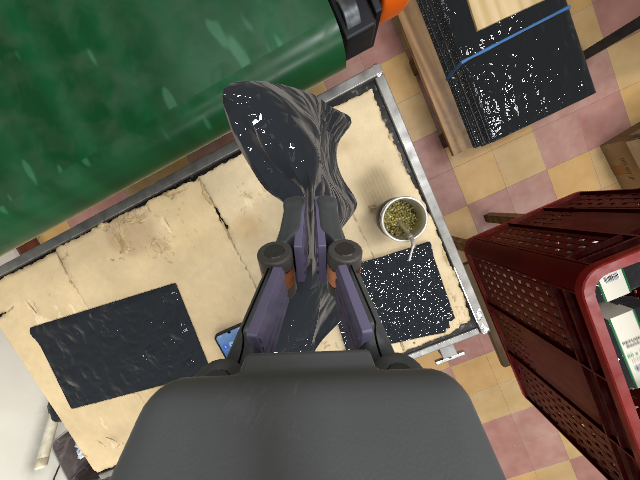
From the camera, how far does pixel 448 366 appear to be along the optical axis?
4.438 ft

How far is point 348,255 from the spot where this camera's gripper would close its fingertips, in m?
0.043

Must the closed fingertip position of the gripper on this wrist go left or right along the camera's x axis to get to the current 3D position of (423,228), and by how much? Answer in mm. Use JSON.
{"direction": "right", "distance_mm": 165}

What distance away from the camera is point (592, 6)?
42.40 inches

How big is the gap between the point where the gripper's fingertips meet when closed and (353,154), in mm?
384

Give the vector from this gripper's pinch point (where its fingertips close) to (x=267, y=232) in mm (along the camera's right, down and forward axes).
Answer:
(-105, -9, 373)

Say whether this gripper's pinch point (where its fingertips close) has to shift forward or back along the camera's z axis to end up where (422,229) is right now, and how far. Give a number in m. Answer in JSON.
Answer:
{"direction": "forward", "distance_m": 0.240}

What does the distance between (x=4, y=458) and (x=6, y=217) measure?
1310 millimetres

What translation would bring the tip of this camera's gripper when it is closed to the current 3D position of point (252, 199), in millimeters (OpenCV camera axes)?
(-135, -77, 365)

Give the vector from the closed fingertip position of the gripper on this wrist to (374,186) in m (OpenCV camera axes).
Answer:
(0.114, -0.100, 0.347)

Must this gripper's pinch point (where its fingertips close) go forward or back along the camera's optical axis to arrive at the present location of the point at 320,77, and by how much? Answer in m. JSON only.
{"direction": "forward", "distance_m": 0.246}

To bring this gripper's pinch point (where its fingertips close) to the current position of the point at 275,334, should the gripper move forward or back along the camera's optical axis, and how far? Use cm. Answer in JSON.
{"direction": "back", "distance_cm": 4.2}

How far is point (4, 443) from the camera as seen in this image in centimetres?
99.0

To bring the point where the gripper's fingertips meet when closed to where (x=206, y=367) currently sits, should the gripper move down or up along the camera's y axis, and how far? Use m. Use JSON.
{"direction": "down", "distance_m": 0.042}

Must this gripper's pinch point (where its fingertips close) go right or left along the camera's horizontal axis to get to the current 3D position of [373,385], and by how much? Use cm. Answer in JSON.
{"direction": "right", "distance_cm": 1.6}

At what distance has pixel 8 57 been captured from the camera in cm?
36.6

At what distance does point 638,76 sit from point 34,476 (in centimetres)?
318.2

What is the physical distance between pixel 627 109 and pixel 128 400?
7.233 ft

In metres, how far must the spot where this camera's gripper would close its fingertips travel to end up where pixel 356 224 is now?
0.370

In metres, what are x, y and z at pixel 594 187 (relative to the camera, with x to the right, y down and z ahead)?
(1.337, -0.256, 1.181)
